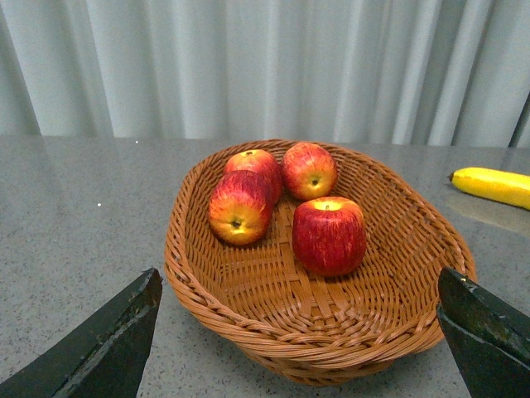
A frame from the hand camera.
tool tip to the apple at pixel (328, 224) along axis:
0.15 m
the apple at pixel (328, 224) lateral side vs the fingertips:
Right
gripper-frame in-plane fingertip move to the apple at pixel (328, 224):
0.04 m right, 0.08 m down
